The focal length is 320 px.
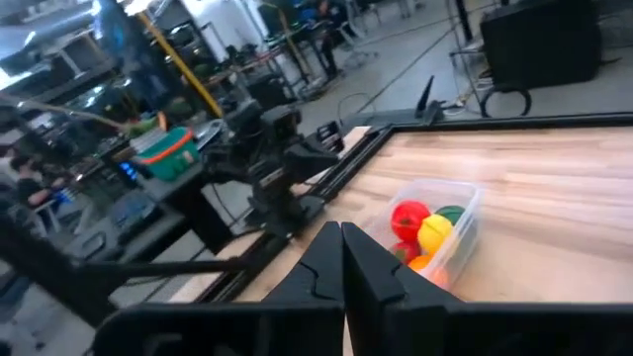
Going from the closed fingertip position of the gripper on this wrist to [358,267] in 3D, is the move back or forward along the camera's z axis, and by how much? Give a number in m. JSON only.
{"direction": "back", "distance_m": 0.027}

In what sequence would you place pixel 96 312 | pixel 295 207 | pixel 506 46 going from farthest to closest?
pixel 506 46, pixel 295 207, pixel 96 312

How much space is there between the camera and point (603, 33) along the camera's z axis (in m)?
2.326

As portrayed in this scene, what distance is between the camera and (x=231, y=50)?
519.3cm

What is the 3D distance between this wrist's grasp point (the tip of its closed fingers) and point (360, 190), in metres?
0.616

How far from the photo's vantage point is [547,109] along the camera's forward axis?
1973mm

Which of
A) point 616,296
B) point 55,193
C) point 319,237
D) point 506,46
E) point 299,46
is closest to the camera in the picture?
point 319,237

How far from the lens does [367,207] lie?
65.5cm

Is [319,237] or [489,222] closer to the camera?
[319,237]

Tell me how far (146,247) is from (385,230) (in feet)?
2.340

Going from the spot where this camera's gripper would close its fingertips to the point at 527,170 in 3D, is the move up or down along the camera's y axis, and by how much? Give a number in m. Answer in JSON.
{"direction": "up", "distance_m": 0.036}

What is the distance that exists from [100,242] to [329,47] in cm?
489.8

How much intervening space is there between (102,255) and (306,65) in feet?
15.750

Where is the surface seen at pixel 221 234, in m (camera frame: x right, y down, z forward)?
(-0.299, 0.172, 1.021)

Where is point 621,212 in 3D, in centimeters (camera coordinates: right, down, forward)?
(38.6, 3.9, 39.9)

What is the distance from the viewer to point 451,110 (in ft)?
8.297

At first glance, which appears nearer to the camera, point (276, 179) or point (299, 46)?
point (276, 179)

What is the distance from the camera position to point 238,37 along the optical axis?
515.0cm

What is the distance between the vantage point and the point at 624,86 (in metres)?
1.806

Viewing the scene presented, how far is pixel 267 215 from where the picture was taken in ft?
2.514

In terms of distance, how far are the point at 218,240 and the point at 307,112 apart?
146.64 inches

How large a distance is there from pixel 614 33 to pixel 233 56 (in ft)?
15.247

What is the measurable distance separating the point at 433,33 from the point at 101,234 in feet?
15.374

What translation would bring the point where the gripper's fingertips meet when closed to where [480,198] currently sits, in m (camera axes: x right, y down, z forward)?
(0.206, 0.004, 0.308)

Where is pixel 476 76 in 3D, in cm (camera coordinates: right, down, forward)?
(139.5, -90.1, 274.7)

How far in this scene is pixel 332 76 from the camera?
5256mm

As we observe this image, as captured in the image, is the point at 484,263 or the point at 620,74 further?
the point at 620,74
